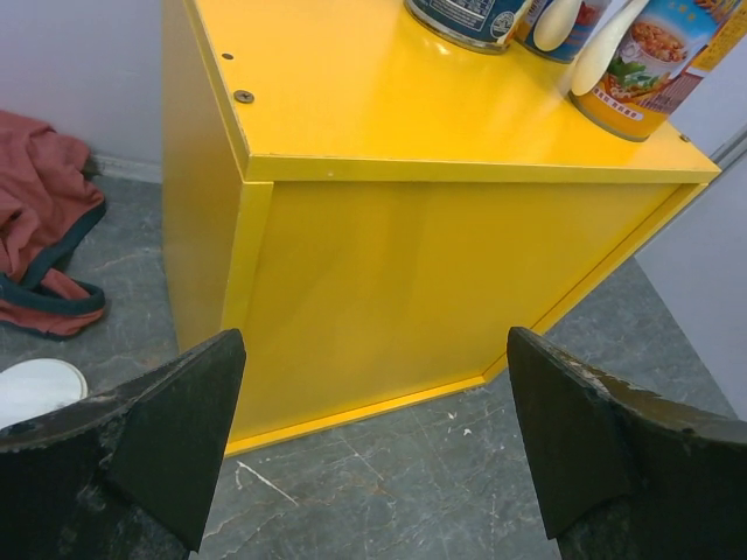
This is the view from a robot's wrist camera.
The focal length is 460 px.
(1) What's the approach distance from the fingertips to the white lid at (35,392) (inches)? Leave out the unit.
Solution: 2.8
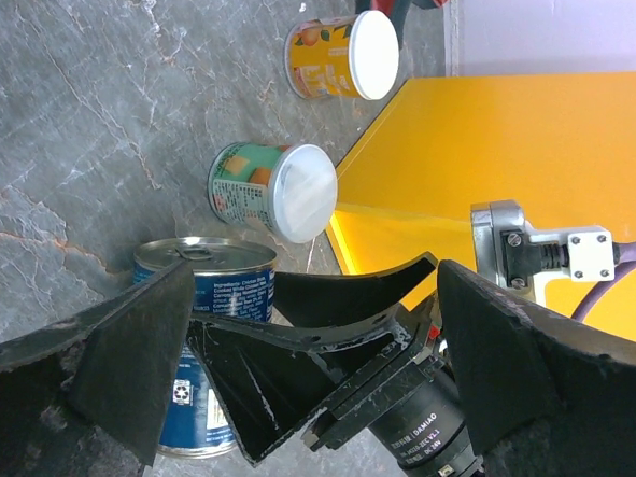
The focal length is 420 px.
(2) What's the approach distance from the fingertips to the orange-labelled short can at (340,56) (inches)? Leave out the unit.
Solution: 8.4
